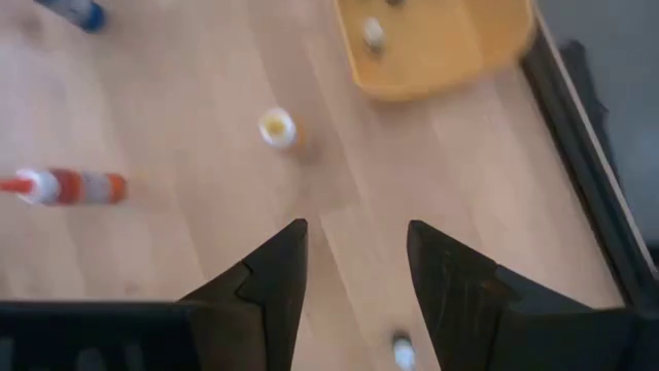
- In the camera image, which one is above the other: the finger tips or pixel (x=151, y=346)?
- In the camera image, the finger tips are above pixel (x=151, y=346).
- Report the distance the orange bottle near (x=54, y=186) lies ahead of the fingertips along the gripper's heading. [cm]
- About 17.1 centimeters, forward only.
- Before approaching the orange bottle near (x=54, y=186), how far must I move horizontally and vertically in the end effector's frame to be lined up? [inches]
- It's 9.8 inches left and 1.9 inches down in the gripper's frame.
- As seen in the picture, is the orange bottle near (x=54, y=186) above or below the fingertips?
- In the picture, the orange bottle near (x=54, y=186) is above the fingertips.
